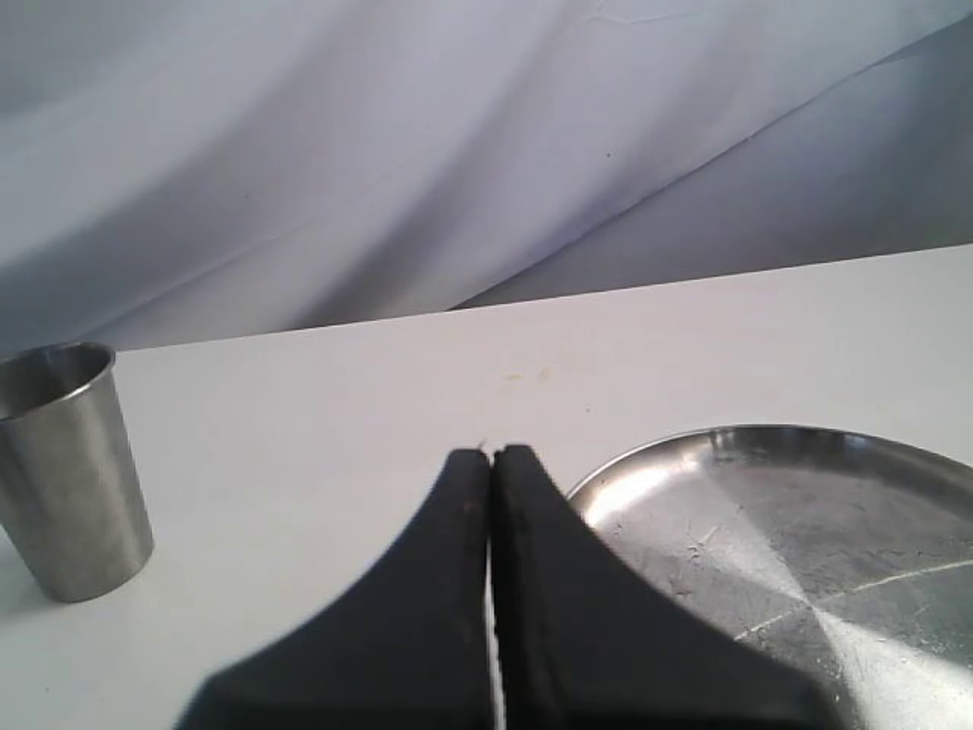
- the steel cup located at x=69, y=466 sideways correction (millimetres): left by 199
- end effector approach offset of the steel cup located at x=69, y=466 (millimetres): 213
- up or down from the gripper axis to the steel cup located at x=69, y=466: down
